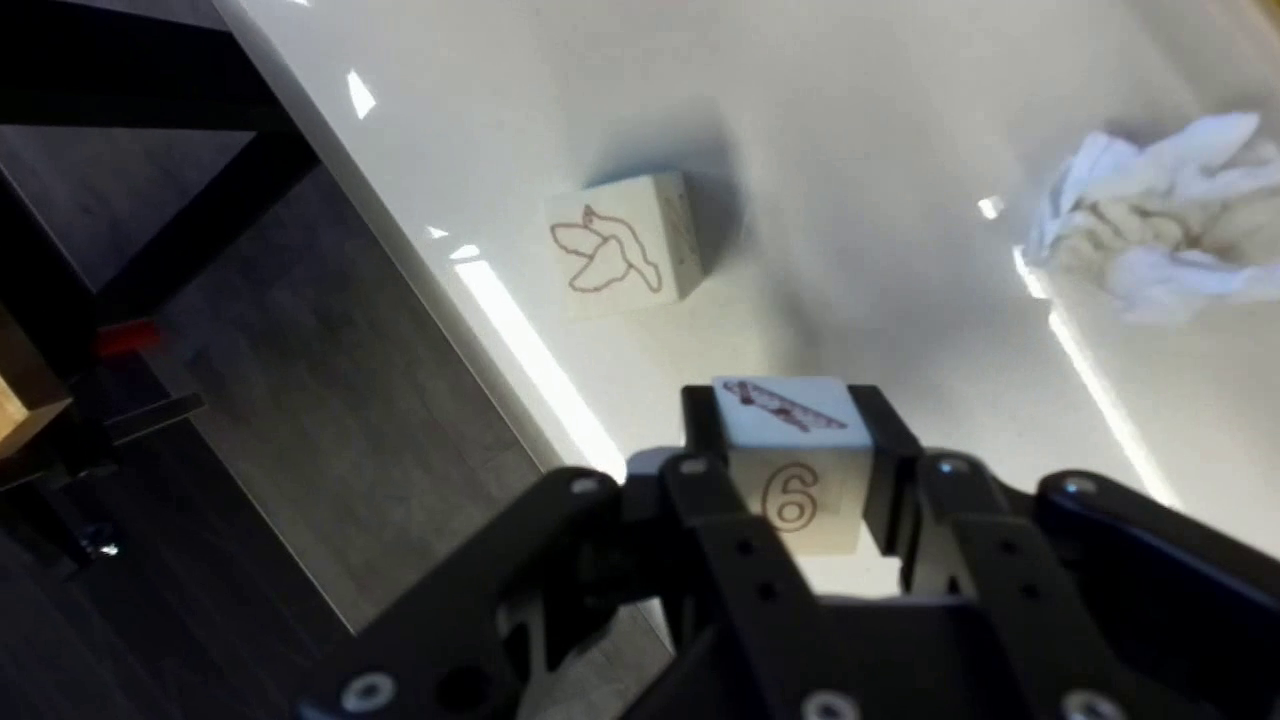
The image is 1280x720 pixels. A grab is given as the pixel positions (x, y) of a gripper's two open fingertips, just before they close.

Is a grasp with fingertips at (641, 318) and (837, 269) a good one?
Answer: No

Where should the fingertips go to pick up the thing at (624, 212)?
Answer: [[546, 258], [734, 219]]

